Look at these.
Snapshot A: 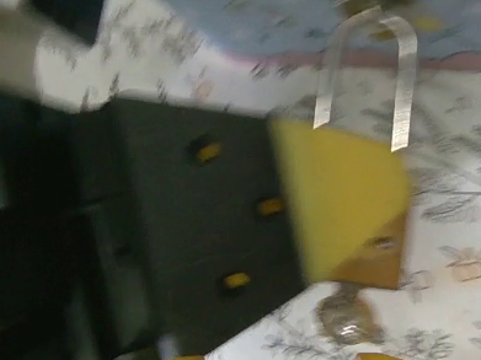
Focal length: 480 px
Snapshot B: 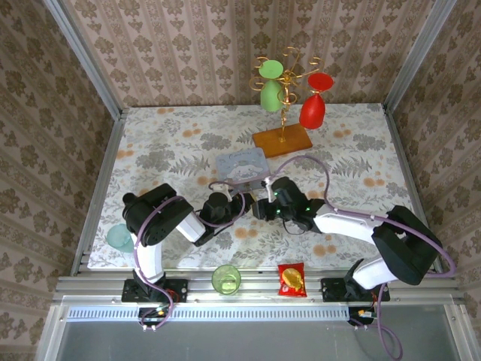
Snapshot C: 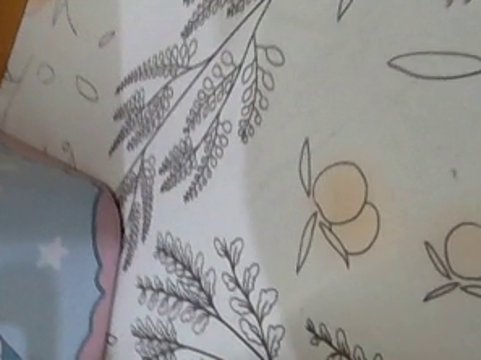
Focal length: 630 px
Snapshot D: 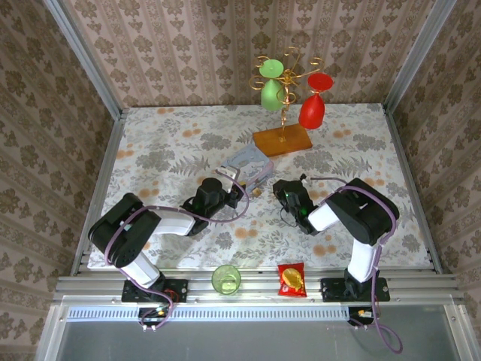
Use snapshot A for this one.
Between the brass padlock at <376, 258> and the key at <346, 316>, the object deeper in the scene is the key.
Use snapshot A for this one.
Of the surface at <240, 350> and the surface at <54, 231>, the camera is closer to the surface at <54, 231>.
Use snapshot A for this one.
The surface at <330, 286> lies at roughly 0.160m from the camera.
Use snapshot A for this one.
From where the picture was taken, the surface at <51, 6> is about 0.118m away.
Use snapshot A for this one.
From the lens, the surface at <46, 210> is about 0.099m away.
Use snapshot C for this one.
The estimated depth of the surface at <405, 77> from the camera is 0.085m.
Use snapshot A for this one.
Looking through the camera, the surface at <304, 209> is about 0.097m away.
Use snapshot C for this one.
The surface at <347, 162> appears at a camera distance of 0.091m.
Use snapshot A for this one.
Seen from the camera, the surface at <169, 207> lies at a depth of 0.099m.
